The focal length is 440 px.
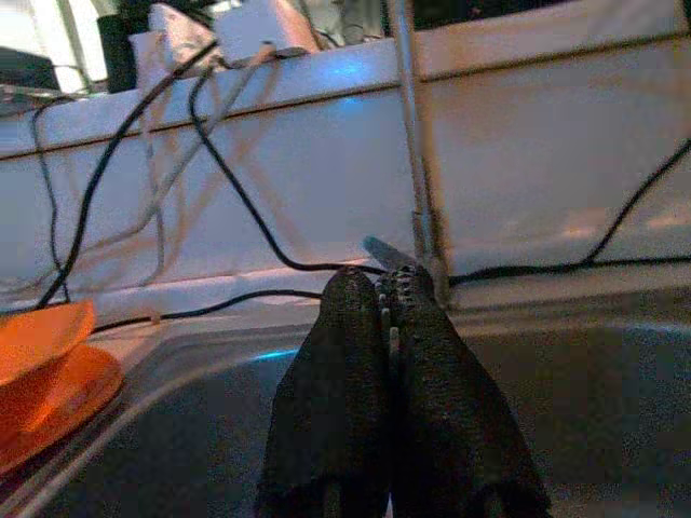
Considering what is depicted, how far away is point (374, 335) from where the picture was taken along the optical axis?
72mm

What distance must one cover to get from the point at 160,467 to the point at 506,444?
330 mm

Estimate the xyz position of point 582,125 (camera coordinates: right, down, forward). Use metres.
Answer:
(0.202, -0.109, 0.364)

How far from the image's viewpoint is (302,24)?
1.188 feet

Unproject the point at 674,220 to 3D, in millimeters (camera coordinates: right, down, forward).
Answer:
(287, -30, 374)

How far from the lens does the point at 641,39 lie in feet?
1.074

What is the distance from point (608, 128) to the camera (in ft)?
1.184

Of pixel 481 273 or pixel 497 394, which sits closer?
pixel 497 394

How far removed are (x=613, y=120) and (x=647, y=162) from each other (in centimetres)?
4.7

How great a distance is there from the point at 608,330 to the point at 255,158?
0.319 m

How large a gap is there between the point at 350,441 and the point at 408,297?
33 mm

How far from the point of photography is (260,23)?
343mm

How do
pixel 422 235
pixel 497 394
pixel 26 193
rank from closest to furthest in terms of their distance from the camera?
1. pixel 497 394
2. pixel 422 235
3. pixel 26 193

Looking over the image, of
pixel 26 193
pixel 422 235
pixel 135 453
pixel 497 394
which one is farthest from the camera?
pixel 26 193

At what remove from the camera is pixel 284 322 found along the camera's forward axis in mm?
404

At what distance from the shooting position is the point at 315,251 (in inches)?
16.62

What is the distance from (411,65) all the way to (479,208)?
0.479 feet

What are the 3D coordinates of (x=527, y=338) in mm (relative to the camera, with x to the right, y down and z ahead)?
(139, 63, 327)

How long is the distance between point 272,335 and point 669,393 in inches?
11.91

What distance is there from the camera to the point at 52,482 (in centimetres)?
25.4

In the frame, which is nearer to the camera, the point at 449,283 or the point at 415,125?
the point at 415,125

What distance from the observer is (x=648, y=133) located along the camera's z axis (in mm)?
357

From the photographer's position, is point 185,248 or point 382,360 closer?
point 382,360
